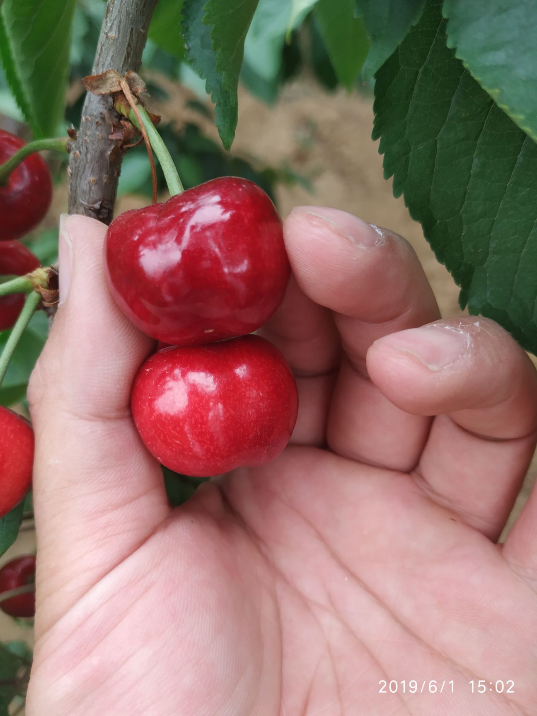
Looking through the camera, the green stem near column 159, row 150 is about 13 centimetres away.
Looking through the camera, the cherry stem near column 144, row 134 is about 13 centimetres away.
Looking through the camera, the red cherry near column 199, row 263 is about 13 centimetres away.
